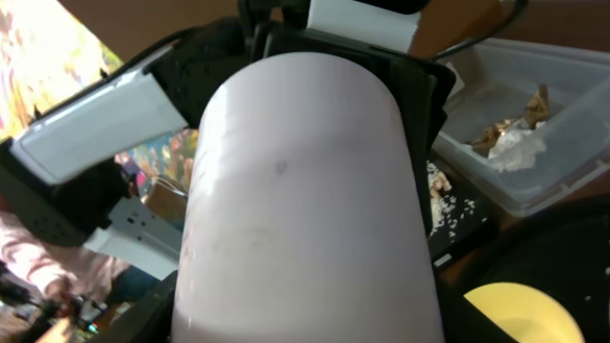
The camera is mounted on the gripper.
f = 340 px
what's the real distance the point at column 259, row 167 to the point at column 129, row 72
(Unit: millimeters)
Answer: Close to 241mm.
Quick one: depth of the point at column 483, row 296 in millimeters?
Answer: 370mm or so.
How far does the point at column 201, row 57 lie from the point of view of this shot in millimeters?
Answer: Roughly 231mm.
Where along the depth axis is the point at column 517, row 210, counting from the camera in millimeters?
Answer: Around 457mm.
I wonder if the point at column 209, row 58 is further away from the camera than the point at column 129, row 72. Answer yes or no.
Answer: No
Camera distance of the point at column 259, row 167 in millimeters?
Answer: Looks like 78mm.
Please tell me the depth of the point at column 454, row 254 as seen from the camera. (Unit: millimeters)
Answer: 459mm, roughly.
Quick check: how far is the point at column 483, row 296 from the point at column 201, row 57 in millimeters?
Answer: The distance is about 366mm.
